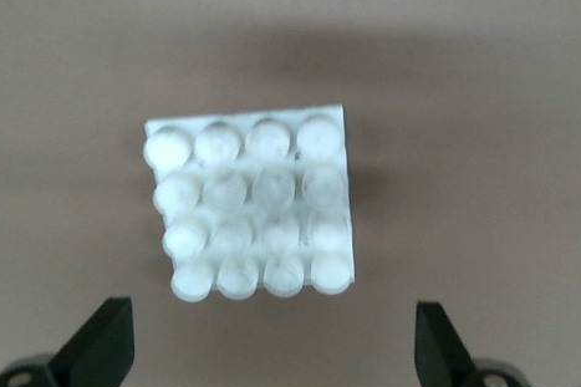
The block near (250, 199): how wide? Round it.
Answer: 12 centimeters
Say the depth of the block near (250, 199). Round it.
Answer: 32 centimeters
